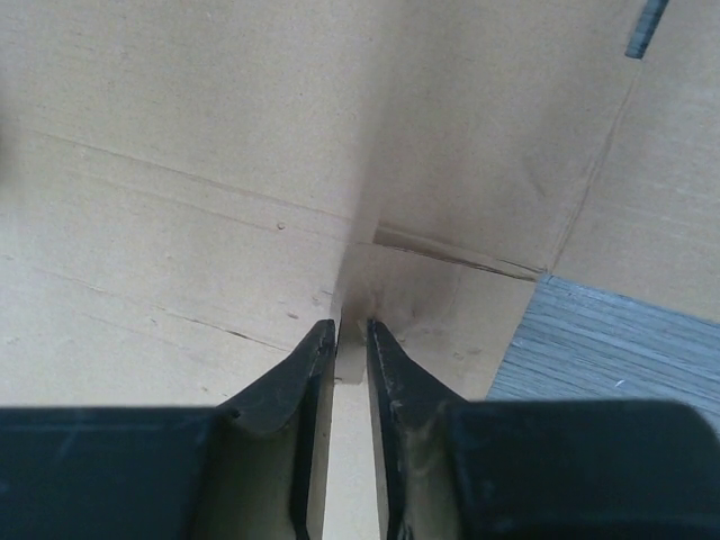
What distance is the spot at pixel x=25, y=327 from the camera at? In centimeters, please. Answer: Approximately 21.1 cm
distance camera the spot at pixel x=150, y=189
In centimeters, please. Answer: Approximately 15.7 cm
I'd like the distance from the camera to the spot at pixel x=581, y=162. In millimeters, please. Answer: Approximately 117 mm
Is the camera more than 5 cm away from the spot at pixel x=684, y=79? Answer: Yep
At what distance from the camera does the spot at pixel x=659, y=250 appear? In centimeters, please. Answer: Approximately 12.1 cm
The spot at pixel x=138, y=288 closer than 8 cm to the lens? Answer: Nope
